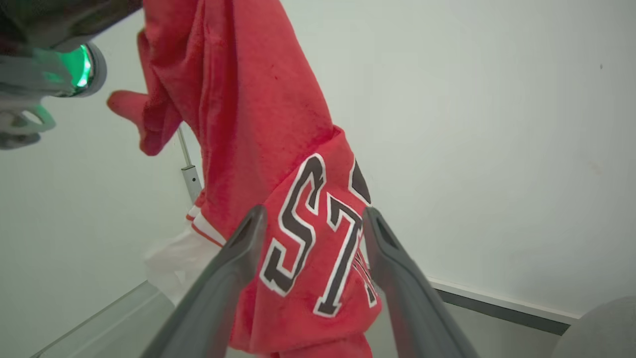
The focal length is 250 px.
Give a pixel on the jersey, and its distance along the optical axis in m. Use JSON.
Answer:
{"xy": [258, 99], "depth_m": 0.110}

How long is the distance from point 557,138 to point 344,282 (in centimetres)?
54.6

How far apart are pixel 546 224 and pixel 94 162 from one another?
1.05m

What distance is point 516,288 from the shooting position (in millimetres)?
572

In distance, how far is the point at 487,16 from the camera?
404mm

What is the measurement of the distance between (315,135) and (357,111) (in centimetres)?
52.4

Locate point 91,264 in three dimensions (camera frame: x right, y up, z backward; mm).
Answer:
(-577, -168, -600)

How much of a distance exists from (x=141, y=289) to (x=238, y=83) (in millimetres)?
846

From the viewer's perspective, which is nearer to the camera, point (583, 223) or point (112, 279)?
point (583, 223)

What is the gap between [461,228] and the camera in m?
0.58

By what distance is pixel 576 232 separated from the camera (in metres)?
0.46

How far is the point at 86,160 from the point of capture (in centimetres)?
57.2

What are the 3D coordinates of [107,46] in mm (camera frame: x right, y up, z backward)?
(-534, 390, -590)

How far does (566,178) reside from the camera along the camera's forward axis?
17.19 inches

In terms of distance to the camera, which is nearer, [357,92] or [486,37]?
[486,37]

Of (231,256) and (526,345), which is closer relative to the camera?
(231,256)

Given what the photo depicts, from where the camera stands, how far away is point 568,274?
1.637 ft

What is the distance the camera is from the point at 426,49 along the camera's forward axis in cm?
47.4
